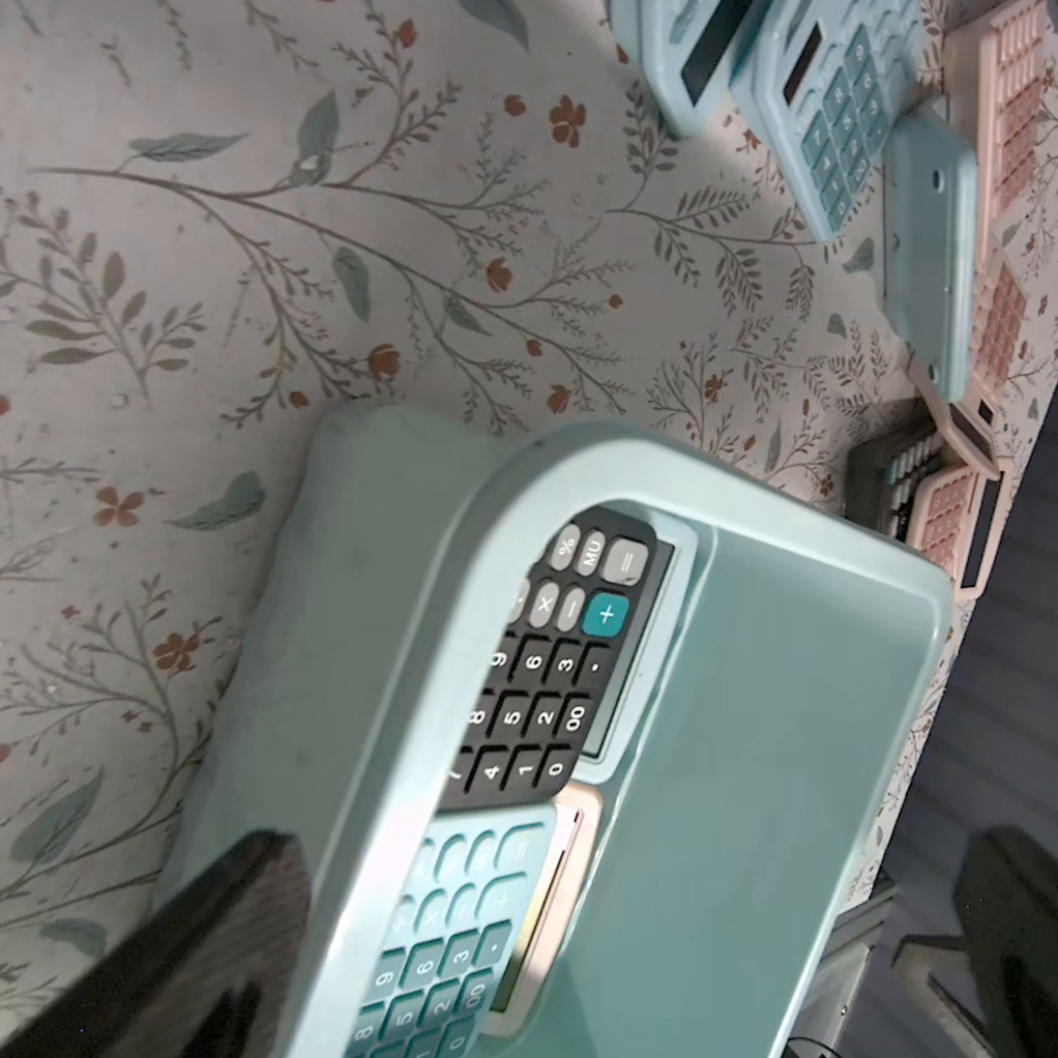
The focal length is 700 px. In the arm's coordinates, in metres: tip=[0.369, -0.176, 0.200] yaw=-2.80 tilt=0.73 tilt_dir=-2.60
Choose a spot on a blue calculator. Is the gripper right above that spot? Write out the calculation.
Blue calculator: at (827, 66)
Going straight down, the gripper lands at: (476, 717)
Error right in the image ≈ 0.244 m
Error up in the image ≈ 0.134 m
Image right, in the arm's axes = (cos(yaw), sin(yaw)) = (cos(-2.80), sin(-2.80)) = (-0.942, -0.335)
Image up, in the arm's axes = (-sin(yaw), cos(yaw)) = (0.335, -0.942)
Move = error right * image right + error up * image up = 0.244 * (-0.942, -0.335) + 0.134 * (0.335, -0.942) = (-0.185, -0.208) m
Goal = tip + move = (0.369, -0.176) + (-0.185, -0.208) = (0.184, -0.384) m
Distance to move = sqrt((-0.185)^2 + (-0.208)^2) = 0.278 m
Lined up (within 0.02 m)? 0.278 >= 0.02, so no
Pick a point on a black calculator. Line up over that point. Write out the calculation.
Black calculator: at (586, 596)
Going straight down, the gripper lands at: (476, 717)
Error right in the image ≈ 0.092 m
Error up in the image ≈ -0.046 m, after correcting for the viewing angle (in raw pixels, the point is above the landing spot)
Image right, in the arm's axes = (cos(yaw), sin(yaw)) = (cos(-2.80), sin(-2.80)) = (-0.942, -0.335)
Image up, in the arm's axes = (-sin(yaw), cos(yaw)) = (0.335, -0.942)
Move = error right * image right + error up * image up = 0.092 * (-0.942, -0.335) + (-0.046) * (0.335, -0.942) = (-0.102, 0.013) m
Goal = tip + move = (0.369, -0.176) + (-0.102, 0.013) = (0.267, -0.163) m
Distance to move = sqrt((-0.102)^2 + 0.013^2) = 0.103 m
Lined up to begin with (within 0.02 m)? 0.103 >= 0.02, so no
